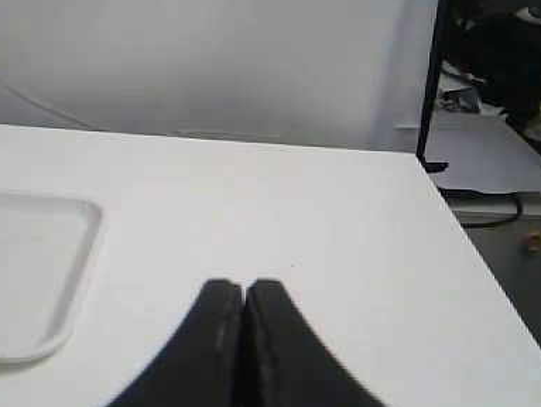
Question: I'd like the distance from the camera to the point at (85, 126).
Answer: 30.5 in.

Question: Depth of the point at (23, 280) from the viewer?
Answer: 18.3 in.

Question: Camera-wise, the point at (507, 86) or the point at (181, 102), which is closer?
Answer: The point at (181, 102).

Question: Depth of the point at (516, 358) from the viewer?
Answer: 18.3 in.

